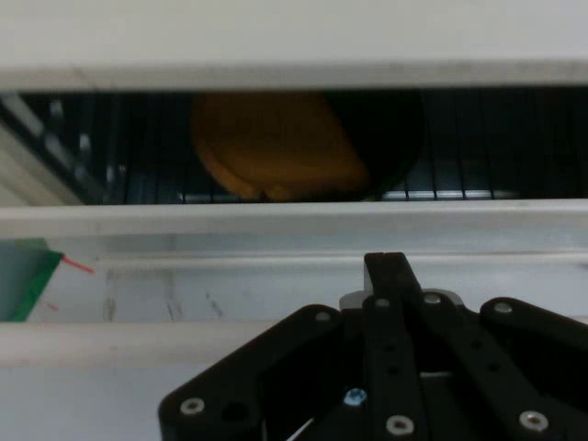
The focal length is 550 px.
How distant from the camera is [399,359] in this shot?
11.7 centimetres

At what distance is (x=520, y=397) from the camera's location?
0.102 meters

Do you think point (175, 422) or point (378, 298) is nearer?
point (175, 422)

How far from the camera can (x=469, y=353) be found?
117 millimetres

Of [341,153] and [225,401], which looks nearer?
[225,401]

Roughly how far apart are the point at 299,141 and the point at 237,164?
51mm

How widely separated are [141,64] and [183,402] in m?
0.137

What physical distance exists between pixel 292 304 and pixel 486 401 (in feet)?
1.289

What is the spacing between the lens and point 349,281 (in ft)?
1.635

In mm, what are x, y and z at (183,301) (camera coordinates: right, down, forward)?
(-99, 73, 495)

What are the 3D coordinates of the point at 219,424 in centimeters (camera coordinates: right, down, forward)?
(-1.4, 3.8, 10.5)

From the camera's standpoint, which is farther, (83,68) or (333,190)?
(333,190)

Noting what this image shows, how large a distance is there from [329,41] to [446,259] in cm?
33.0

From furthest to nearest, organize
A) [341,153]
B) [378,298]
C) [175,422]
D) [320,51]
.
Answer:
[341,153] → [320,51] → [378,298] → [175,422]

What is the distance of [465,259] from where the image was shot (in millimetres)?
495

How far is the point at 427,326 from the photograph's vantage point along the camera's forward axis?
0.444 ft

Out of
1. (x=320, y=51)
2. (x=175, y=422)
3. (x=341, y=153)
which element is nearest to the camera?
(x=175, y=422)

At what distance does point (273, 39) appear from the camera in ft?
0.674

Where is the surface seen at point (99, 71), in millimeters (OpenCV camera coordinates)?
(-72, -55, 208)

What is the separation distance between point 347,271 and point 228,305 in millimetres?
111

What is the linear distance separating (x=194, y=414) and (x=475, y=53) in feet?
0.528

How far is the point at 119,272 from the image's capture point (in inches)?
19.95

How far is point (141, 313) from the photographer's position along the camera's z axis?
19.33 inches
